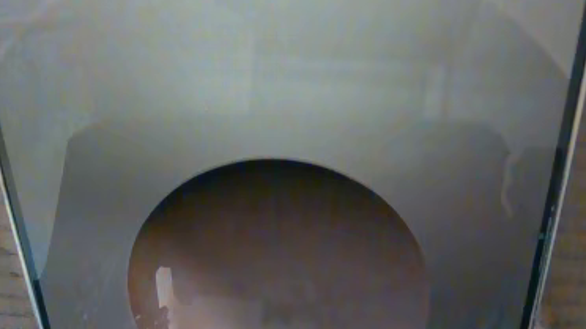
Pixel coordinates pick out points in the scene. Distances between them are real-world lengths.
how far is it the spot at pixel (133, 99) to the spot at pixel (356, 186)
33 millimetres
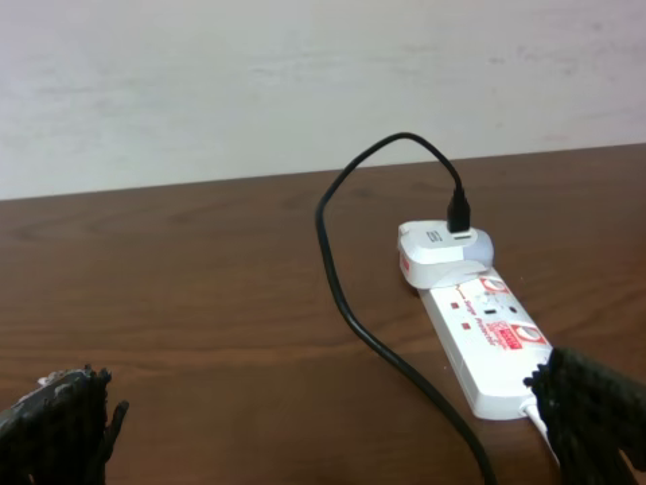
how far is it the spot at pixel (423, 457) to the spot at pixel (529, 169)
449 millimetres
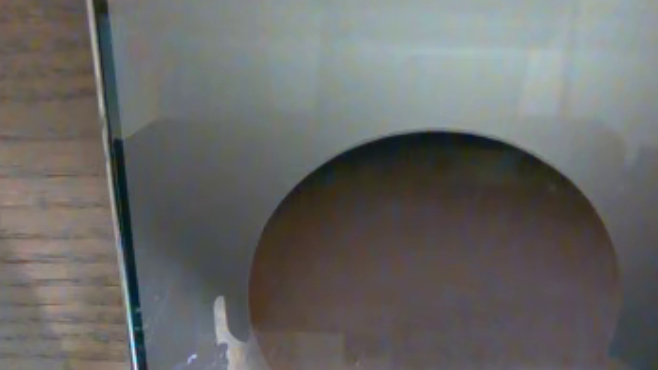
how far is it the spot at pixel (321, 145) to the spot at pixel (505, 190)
25 millimetres
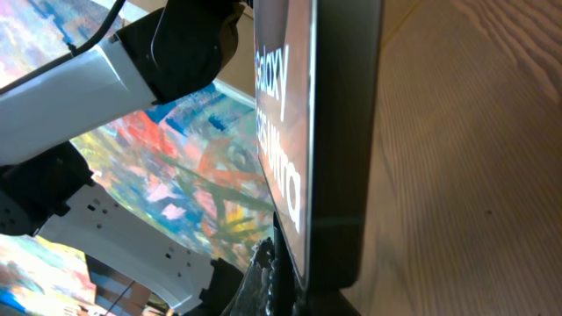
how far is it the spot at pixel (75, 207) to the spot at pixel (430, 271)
370 millimetres
